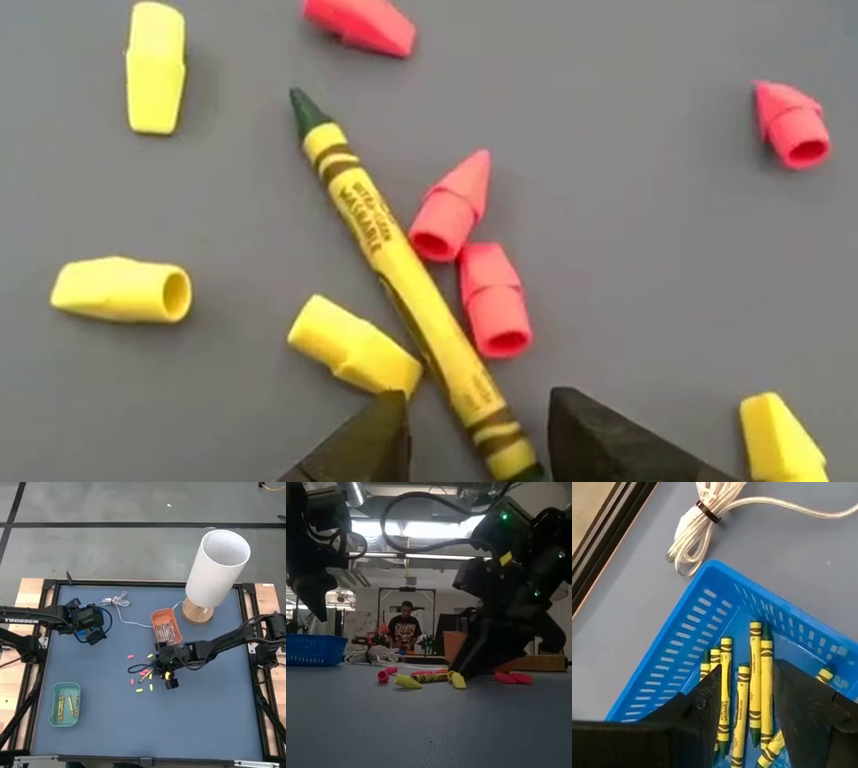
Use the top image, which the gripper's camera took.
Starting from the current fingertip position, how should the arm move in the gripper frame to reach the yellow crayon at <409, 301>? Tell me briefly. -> Estimate: 0.5 inches to the left, 0.8 inches up and 0.4 inches forward.
